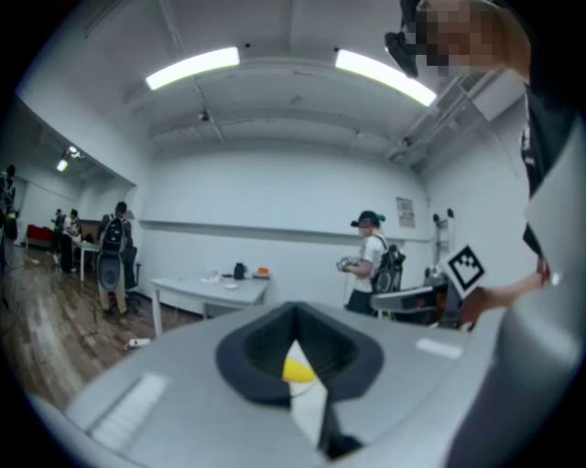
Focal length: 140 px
What's the camera's distance to pixel 278,255?
=> Approx. 1.92 m
Tell me the distance from the viewpoint to pixel 211,300.
=> Approx. 0.90 m
How far away from the viewer does pixel 289,254 sit?
=> Approx. 1.93 m
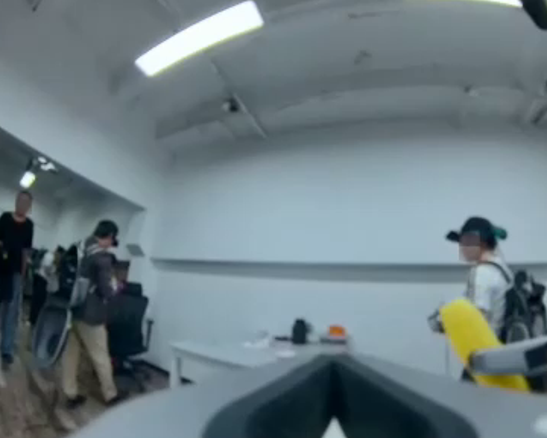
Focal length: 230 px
What's the camera's distance to the corn cob located at 480,336?
=> Approx. 0.16 m
Tell me the distance from the viewpoint to pixel 470,102.
=> Approx. 1.68 m
How far away from the viewer does pixel 331,291 sit?
=> Approx. 1.95 m
